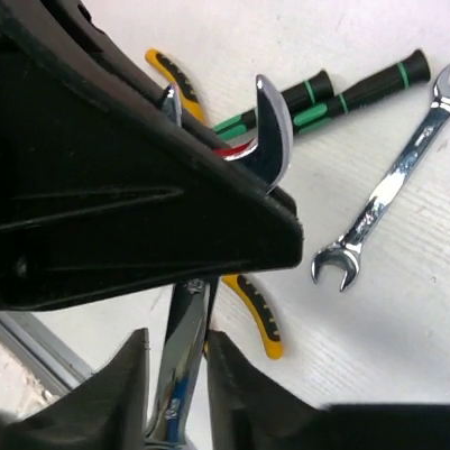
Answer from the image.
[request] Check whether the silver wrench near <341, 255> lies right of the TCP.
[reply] Yep.
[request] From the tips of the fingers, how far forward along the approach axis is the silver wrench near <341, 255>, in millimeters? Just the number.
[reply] 111
